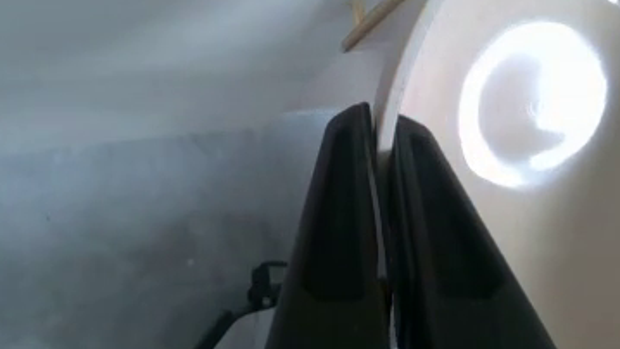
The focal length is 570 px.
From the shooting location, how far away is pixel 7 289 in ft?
2.533

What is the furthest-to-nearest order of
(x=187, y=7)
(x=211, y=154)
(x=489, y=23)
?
(x=211, y=154), (x=187, y=7), (x=489, y=23)

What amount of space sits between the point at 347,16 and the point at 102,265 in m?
0.586

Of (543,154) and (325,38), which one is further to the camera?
(325,38)

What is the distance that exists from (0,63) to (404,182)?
1.216 feet

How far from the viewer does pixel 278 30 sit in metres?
0.397

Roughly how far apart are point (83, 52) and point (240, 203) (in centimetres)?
53.4

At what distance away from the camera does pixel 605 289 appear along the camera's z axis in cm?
15.9

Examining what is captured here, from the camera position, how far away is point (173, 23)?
1.152ft

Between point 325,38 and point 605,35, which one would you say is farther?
point 325,38

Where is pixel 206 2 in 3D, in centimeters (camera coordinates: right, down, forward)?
(-5.9, -10.0, 32.6)

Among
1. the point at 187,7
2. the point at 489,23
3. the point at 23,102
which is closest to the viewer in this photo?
the point at 489,23

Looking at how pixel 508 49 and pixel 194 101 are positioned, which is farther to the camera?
pixel 194 101

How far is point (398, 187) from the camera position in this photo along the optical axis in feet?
0.305

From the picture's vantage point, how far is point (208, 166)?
34.68 inches

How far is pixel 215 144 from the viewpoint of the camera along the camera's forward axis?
2.890ft

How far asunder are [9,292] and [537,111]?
788 mm

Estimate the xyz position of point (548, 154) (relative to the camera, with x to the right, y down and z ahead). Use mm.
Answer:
(73, -6, 168)

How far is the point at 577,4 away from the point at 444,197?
0.316 ft

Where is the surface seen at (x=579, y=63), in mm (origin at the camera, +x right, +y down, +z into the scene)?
(79, -33, 160)

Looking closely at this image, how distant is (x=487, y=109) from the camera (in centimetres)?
15.9

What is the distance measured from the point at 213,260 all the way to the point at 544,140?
2.495 ft

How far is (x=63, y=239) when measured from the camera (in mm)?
801
